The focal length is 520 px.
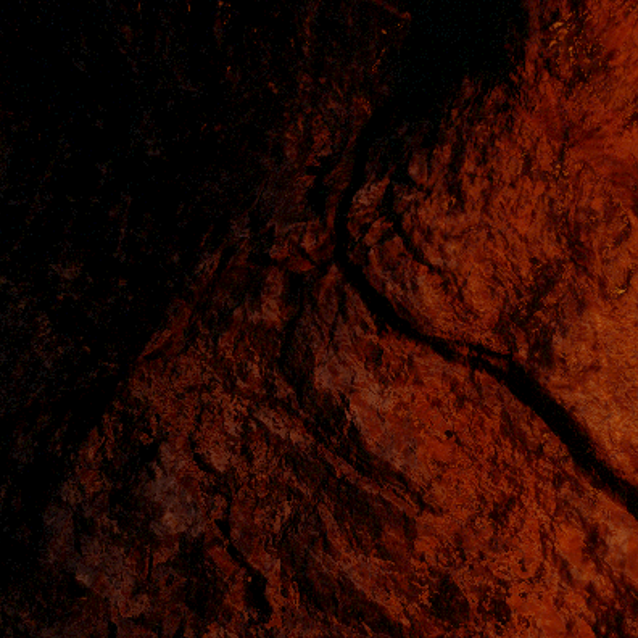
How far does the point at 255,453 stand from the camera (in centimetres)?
134

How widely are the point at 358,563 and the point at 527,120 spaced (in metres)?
1.15

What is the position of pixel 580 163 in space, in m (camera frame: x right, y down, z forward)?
(0.68, -0.40, 1.28)

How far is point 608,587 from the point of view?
3.21 ft

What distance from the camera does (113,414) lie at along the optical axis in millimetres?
1516

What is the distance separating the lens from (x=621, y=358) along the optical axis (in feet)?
3.91

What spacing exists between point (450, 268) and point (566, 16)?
2.03ft

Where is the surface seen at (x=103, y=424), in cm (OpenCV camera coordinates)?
(-58, 30, 151)

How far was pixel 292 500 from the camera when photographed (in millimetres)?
1264

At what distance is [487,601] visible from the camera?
1022 millimetres

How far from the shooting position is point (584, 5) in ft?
3.79

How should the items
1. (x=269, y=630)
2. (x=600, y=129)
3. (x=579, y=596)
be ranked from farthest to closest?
1. (x=600, y=129)
2. (x=269, y=630)
3. (x=579, y=596)

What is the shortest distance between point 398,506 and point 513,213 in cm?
80

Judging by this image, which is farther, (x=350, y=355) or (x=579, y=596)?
(x=350, y=355)

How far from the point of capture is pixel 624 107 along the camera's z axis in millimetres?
1231

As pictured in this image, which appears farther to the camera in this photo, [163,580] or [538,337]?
[163,580]

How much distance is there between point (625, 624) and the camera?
95 cm

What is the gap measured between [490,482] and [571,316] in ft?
1.55

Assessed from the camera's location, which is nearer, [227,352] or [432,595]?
[432,595]

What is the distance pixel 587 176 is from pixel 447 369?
2.07ft

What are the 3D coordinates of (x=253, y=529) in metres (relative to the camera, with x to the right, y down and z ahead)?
(-0.15, 0.53, 1.27)

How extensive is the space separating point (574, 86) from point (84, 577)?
67.8 inches

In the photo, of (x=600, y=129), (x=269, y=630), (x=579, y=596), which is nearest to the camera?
(x=579, y=596)
